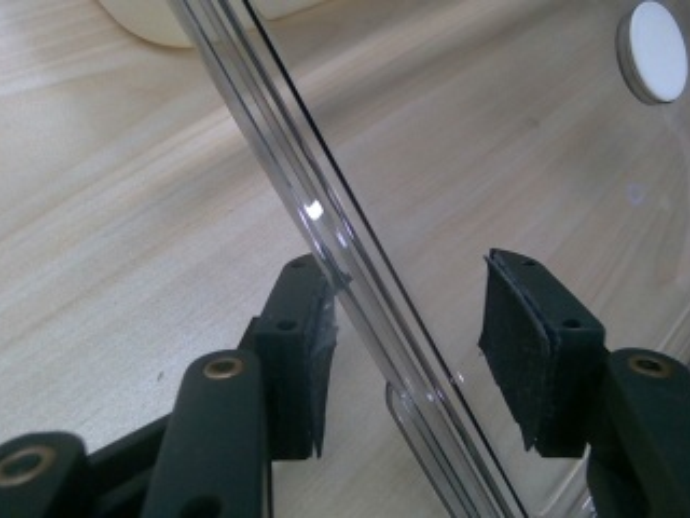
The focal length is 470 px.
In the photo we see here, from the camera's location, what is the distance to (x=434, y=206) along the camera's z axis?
17.0cm

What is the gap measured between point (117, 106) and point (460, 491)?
0.157m

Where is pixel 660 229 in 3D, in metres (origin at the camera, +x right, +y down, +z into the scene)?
(0.134, -0.012, 0.192)

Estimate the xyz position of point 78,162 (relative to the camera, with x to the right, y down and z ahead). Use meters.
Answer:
(-0.083, -0.030, 0.148)

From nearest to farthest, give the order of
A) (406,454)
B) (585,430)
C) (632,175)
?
(585,430) → (406,454) → (632,175)

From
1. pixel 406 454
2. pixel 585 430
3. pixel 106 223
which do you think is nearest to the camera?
pixel 585 430

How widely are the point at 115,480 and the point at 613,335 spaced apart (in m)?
0.162

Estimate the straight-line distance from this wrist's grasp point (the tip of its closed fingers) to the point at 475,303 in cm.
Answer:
5.3

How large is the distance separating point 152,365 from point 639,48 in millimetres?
270

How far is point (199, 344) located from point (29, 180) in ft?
0.236

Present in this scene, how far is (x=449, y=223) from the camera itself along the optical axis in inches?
6.62

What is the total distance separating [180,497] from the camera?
0.158ft

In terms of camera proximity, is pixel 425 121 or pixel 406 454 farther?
pixel 425 121

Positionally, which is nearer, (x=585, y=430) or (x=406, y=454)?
(x=585, y=430)

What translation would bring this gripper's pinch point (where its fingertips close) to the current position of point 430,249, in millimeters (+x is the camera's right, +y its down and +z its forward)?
(15, -11, 49)

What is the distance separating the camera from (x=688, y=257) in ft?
0.619

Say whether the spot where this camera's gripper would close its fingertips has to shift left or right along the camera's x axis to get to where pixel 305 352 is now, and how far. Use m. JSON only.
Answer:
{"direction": "left", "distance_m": 0.021}

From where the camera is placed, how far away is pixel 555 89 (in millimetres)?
217

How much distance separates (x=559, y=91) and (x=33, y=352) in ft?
0.751

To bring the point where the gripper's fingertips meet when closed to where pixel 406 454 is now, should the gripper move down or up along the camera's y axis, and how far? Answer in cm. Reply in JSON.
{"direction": "down", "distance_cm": 4.3}

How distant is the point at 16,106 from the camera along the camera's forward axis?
0.152m

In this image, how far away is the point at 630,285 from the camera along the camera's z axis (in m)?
0.175

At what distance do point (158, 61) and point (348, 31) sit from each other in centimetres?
8.0

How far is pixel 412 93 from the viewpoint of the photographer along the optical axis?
194 millimetres

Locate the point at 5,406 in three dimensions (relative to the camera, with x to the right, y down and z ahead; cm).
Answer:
(-8.2, 3.6, 11.6)

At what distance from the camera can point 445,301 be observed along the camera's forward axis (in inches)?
6.06

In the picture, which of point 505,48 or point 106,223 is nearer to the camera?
point 106,223
